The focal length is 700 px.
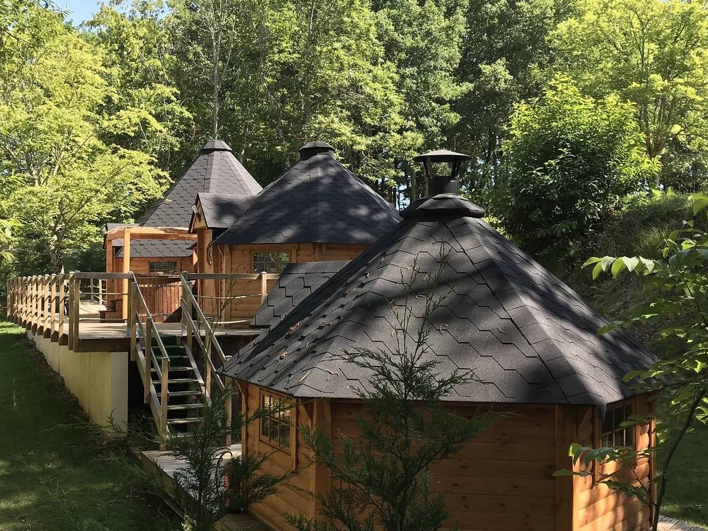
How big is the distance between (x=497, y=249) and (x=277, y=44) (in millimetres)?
24807

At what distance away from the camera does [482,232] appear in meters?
8.83

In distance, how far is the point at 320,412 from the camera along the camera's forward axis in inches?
280

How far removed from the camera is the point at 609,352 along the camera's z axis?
7.73 metres

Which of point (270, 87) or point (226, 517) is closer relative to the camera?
point (226, 517)

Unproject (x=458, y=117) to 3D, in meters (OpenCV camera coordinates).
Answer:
(5.09, -7.21, 34.05)

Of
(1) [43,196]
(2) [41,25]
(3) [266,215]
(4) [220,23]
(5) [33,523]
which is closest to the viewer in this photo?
(5) [33,523]

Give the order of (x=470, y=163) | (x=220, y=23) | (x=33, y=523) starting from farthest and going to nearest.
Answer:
1. (x=470, y=163)
2. (x=220, y=23)
3. (x=33, y=523)

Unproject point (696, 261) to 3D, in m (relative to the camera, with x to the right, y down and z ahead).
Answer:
(1.96, -0.02, 4.05)

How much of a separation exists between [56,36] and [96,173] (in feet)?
21.1

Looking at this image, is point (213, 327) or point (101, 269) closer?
point (213, 327)

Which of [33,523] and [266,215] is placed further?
[266,215]

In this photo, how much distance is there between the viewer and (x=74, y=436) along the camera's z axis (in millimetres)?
14177

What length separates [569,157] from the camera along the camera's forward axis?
17.7m

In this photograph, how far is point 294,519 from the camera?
2.94 metres

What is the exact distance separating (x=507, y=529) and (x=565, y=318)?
2420 millimetres

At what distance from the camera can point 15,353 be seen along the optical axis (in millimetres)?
21371

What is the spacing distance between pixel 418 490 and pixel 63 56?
2720cm

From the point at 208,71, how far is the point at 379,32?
849 cm

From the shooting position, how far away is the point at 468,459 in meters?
6.95

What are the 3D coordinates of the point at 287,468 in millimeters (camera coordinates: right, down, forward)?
(-757, 2297, 7833)

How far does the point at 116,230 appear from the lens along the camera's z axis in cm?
1939

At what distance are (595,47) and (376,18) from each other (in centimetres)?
1049
